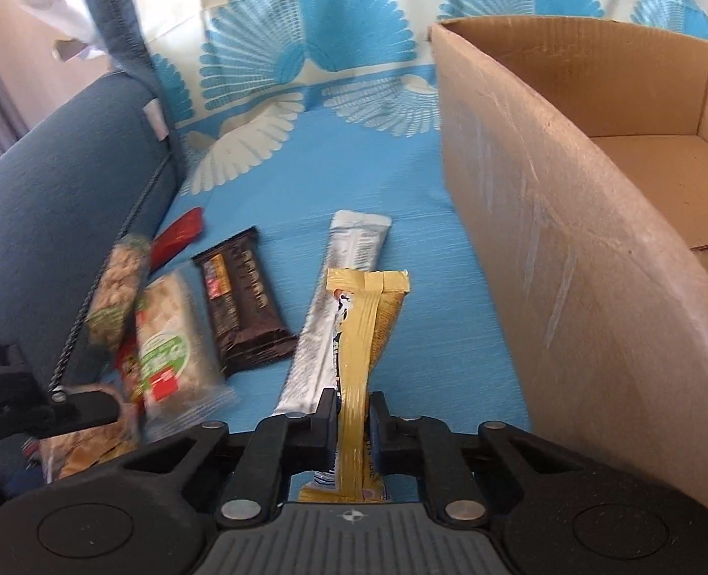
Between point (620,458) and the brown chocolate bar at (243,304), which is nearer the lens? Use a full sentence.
Of the two, the brown chocolate bar at (243,304) and point (620,458), the one nearest the camera is point (620,458).
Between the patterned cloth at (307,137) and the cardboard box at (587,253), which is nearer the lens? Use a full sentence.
Of the two, the cardboard box at (587,253) and the patterned cloth at (307,137), the one nearest the camera is the cardboard box.
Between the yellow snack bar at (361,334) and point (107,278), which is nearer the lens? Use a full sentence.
Of the two, point (107,278) and the yellow snack bar at (361,334), the one nearest the camera is the yellow snack bar at (361,334).
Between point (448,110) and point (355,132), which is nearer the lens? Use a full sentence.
Of the two, point (355,132) and point (448,110), the one nearest the camera is point (448,110).
